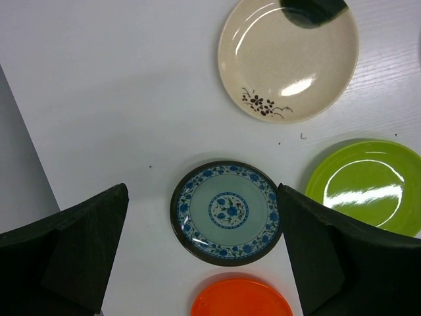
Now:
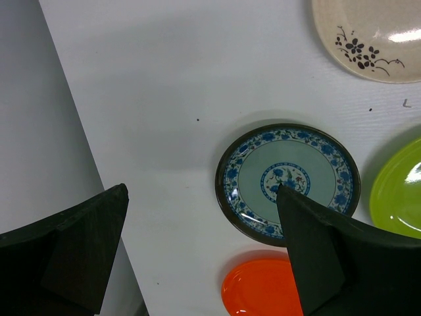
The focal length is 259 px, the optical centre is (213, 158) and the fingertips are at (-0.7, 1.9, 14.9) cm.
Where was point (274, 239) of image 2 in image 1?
[228, 261]
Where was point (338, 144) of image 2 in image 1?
[260, 172]
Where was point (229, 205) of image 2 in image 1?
[186, 235]
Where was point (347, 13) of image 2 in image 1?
[246, 79]
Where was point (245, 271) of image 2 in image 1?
[208, 296]
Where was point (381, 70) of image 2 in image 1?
[277, 115]
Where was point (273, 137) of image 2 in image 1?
[211, 173]
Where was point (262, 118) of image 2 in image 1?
[200, 159]
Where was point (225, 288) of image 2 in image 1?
[194, 315]
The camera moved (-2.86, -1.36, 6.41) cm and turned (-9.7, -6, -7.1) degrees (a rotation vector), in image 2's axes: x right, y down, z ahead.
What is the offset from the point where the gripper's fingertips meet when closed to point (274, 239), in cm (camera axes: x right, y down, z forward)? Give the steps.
In image 1: (228, 261)
Lens distortion: small
Without the rotation = (228, 261) rotated by (9.7, 6, 7.1) degrees = (244, 216)
Disparity in x = 244 - 274 = -30 px
Pixels from centre = 244 - 213 = 31 px
Depth = (focal length * move right - pixels from centre * move ahead) / disparity = (259 * (-2.86) - 31 * 6.41) / (-30) = (-740.74 - 198.71) / (-30) = -939.45 / (-30) = 31.3 cm
Right of the camera ~ 7.5 cm
Down from the camera ~ 9.9 cm
Offset = (right, down, depth) - fingertips = (7.5, 9.9, 31.3) - (-0.7, 1.9, 14.9) = (8.2, 8.0, 16.4) cm
Between the fingers? no
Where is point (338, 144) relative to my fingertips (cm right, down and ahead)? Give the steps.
In image 1: (260, 172)
Lens distortion: small
Without the rotation = (260, 172) rotated by (9.7, 6, 7.1) degrees = (289, 135)
Disparity in x = 289 - 338 = -49 px
Pixels from centre = 289 - 213 = 76 px
Depth = (focal length * move right - pixels from centre * move ahead) / disparity = (259 * (-2.86) - 76 * 6.41) / (-49) = (-740.74 - 487.16) / (-49) = -1227.9 / (-49) = 25.1 cm
Right of the camera ~ 12.3 cm
Down from the camera ~ -1.4 cm
Offset = (right, down, depth) - fingertips = (12.3, -1.4, 25.1) - (-0.7, 1.9, 14.9) = (13.0, -3.3, 10.2) cm
Between the fingers? no
